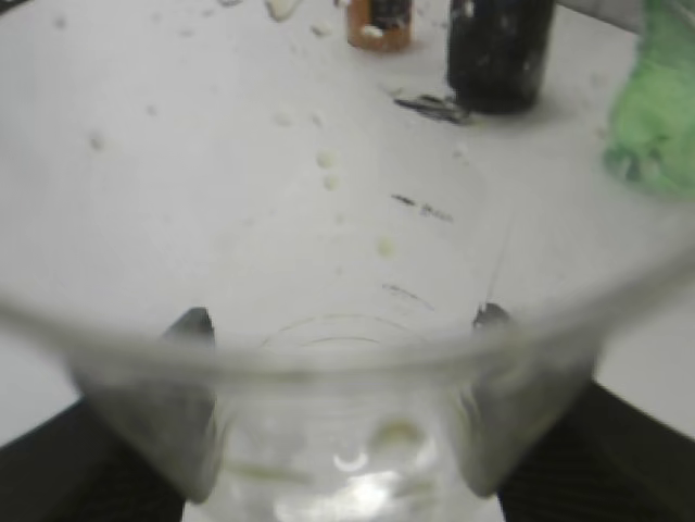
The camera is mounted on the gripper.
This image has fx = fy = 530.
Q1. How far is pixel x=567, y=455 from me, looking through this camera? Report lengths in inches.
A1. Around 2.8 in.

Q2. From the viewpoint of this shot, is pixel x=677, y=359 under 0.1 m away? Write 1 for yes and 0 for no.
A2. 0

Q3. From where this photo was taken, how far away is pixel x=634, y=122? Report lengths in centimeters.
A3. Around 24.9 cm.

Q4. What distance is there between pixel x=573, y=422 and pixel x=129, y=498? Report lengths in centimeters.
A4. Around 6.0 cm.

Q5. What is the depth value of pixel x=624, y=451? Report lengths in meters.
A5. Around 0.069 m.

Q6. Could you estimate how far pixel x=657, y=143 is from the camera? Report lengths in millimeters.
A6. Around 248 mm.

